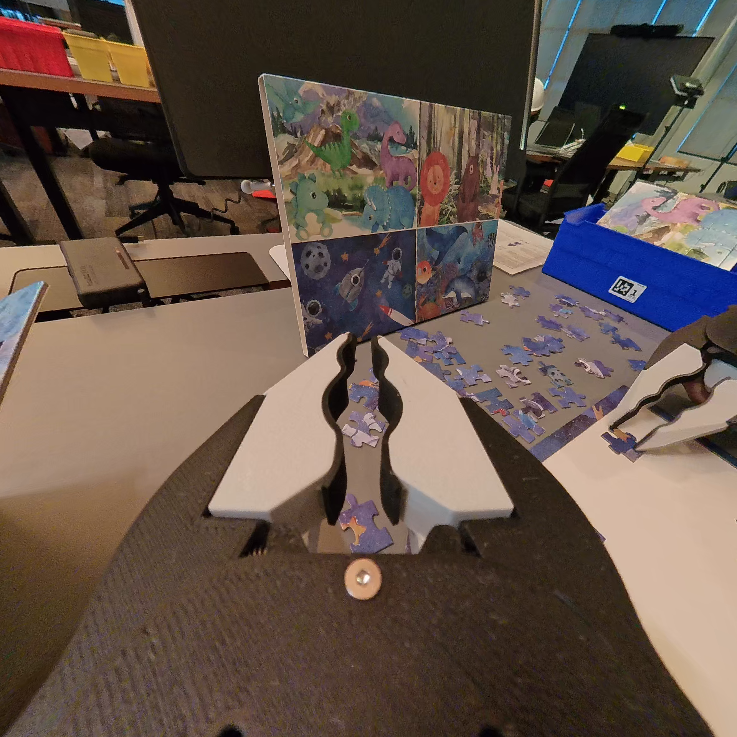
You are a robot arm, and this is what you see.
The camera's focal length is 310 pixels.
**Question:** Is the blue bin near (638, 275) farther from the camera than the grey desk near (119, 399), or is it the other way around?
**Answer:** The blue bin.

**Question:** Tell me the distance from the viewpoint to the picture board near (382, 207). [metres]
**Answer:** 0.305 metres.

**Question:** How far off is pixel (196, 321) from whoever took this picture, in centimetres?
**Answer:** 33.2 centimetres.

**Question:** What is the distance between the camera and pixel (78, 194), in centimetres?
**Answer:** 215.2 centimetres.

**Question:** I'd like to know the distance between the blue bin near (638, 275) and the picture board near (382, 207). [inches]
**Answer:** 17.4 inches.

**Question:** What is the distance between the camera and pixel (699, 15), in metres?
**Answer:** 4.004 metres.

